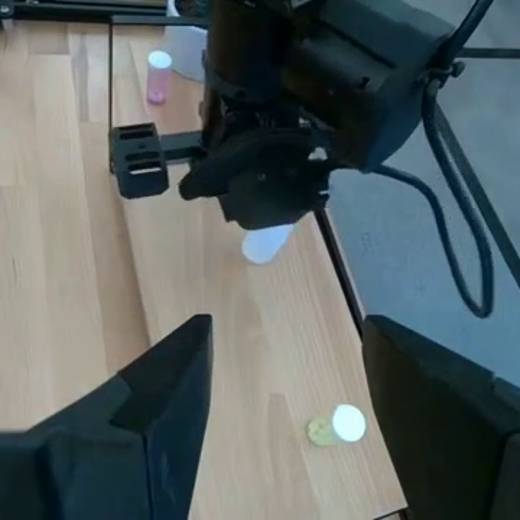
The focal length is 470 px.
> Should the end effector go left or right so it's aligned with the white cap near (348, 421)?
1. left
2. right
2
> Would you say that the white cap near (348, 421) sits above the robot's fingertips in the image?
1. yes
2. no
2
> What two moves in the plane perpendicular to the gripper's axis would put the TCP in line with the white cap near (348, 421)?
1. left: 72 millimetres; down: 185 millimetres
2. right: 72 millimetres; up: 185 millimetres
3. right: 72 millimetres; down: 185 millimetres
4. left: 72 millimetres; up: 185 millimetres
3
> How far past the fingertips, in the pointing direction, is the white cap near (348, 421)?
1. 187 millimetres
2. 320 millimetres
1
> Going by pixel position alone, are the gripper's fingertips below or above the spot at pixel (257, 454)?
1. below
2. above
2
